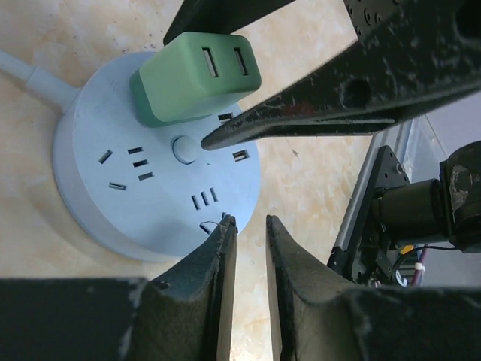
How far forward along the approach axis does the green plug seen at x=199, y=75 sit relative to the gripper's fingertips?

about 2.8 centimetres

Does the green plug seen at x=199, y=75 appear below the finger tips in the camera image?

no

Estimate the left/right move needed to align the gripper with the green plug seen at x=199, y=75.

left by 1.9 centimetres

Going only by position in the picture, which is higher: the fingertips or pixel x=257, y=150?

pixel x=257, y=150

